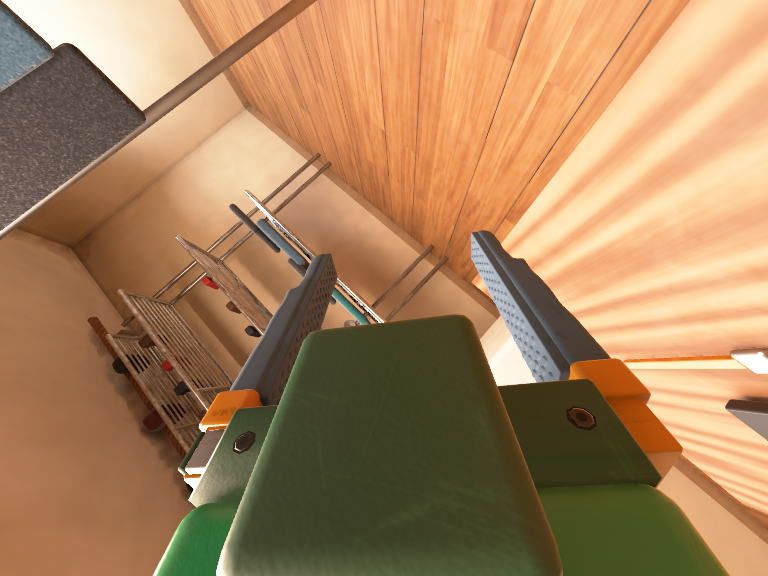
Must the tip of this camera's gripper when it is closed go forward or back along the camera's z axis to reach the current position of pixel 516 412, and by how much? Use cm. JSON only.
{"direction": "back", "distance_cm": 11.2}

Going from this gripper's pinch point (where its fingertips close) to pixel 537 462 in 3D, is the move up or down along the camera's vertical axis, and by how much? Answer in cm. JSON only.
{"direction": "down", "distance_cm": 4.9}

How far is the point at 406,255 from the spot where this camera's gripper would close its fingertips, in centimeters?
278.1

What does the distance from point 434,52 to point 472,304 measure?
203.1 centimetres

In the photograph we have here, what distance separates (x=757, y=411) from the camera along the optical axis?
33.9 cm

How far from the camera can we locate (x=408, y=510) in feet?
0.088

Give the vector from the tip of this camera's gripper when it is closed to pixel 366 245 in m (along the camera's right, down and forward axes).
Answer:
(-0.195, -0.430, 2.817)

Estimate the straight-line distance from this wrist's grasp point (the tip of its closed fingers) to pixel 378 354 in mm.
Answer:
127

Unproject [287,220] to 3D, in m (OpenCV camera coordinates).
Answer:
(-1.072, -0.750, 3.134)

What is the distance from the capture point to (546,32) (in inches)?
34.16

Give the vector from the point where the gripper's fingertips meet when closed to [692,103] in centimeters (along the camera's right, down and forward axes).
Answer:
(21.5, -11.6, 3.9)

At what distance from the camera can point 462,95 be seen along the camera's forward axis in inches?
49.19

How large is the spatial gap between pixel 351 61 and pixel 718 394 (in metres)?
2.002

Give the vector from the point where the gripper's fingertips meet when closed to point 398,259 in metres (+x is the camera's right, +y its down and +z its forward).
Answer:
(0.140, -0.275, 2.748)

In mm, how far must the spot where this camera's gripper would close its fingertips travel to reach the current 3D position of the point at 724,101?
251

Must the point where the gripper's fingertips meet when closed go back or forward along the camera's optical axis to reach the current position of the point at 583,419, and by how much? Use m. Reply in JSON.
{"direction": "back", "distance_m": 0.116}

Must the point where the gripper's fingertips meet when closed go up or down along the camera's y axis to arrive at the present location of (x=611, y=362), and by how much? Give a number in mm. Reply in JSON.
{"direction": "down", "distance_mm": 38}

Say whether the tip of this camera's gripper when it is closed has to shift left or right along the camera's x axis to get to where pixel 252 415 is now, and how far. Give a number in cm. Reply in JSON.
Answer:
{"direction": "left", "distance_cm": 4.1}

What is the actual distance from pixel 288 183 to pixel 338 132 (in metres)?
0.937

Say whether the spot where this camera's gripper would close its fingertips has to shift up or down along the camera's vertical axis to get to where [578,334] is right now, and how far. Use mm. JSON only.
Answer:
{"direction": "down", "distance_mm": 33}
